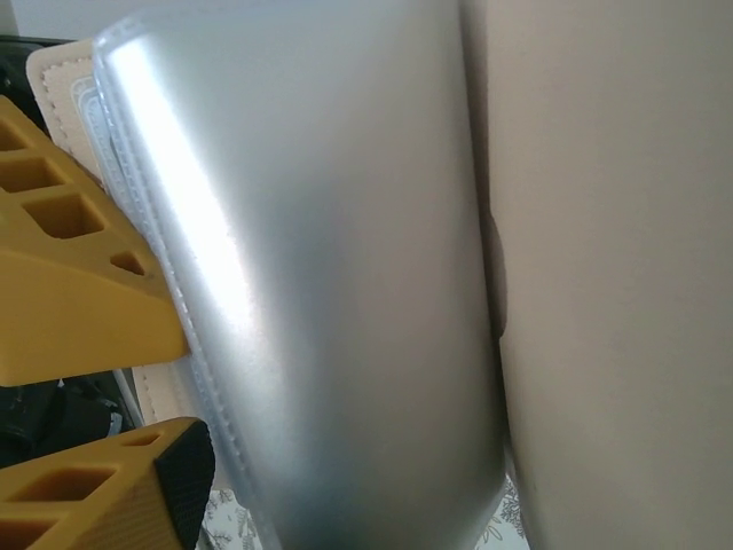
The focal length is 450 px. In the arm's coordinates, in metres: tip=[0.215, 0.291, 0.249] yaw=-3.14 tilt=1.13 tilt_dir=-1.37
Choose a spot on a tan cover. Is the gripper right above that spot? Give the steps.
Tan cover: pixel (619, 275)
Going straight down, the gripper lands at: (370, 438)
Offset right in the picture ≈ 0.049 m
Offset up in the picture ≈ 0.007 m
Picture right, in the arm's axes = (cos(yaw), sin(yaw)) = (cos(-3.14), sin(-3.14)) = (-1.000, -0.002)
Picture up, in the arm's axes = (-sin(yaw), cos(yaw)) = (0.002, -1.000)
Move = offset right · picture right + offset up · picture up = 0.049 · (-1.000, -0.002) + 0.007 · (0.002, -1.000) = (-0.049, -0.007) m
Goal = tip + move = (0.215, 0.291) + (-0.049, -0.007) = (0.166, 0.284) m
Distance to move = √((-0.049)² + (-0.007)²) = 0.049 m
Lined up (within 0.02 m)? 0.049 ≥ 0.02, so no
